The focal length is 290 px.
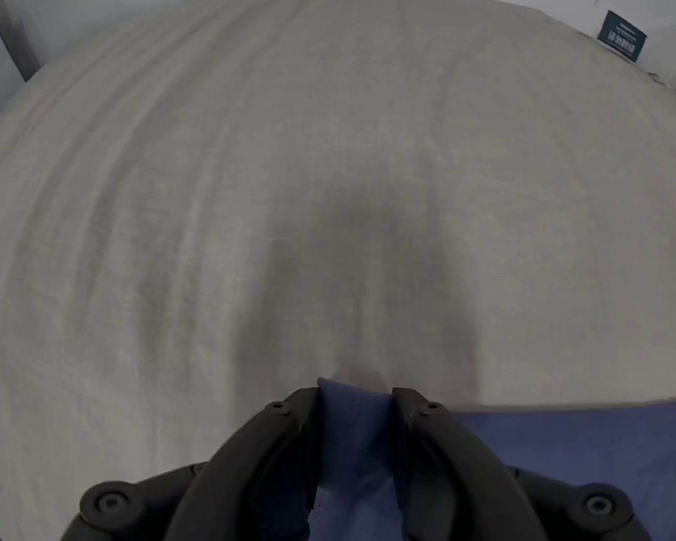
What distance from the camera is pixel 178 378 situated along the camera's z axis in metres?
0.11

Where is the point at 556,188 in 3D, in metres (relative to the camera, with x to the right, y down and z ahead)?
(0.143, -0.054, 0.150)

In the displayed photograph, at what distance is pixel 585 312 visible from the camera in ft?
0.39

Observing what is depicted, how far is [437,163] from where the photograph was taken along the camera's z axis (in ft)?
0.51

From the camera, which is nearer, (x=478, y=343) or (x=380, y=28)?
(x=478, y=343)

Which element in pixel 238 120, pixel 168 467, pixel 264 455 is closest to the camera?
pixel 264 455

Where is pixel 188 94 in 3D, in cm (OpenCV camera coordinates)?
(-12.7, -14.5, 19.5)

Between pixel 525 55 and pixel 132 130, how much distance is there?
426 mm

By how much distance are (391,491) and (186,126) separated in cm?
24.5

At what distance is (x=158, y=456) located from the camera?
97 millimetres

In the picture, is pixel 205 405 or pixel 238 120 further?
pixel 238 120

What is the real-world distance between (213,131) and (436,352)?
0.613 feet

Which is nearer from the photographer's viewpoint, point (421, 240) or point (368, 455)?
point (368, 455)

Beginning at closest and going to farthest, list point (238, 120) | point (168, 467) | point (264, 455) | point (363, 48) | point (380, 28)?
point (264, 455) < point (168, 467) < point (238, 120) < point (363, 48) < point (380, 28)

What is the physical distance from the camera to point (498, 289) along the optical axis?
0.12m

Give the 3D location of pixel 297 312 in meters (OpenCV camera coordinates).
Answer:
(-0.017, 0.018, 0.122)

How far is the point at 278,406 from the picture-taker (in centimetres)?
9.2

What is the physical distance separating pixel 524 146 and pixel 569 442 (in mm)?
187

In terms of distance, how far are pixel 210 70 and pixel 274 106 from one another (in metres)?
0.11

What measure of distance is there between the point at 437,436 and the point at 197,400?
9.5cm

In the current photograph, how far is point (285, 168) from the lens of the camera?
0.15m

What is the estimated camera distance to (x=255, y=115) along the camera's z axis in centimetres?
17.5

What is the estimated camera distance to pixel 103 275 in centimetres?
12.9
